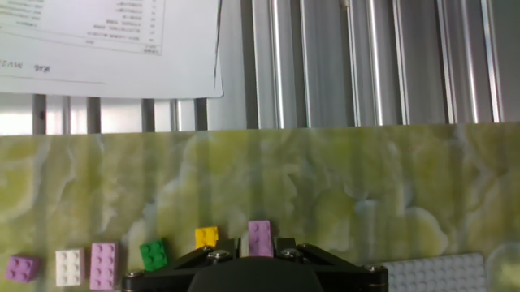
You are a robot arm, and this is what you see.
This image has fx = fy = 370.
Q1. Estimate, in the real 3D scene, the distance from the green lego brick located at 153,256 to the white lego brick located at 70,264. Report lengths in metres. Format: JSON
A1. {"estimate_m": 0.058}

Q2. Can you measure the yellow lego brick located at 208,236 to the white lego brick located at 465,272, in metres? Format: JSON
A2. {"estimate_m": 0.200}

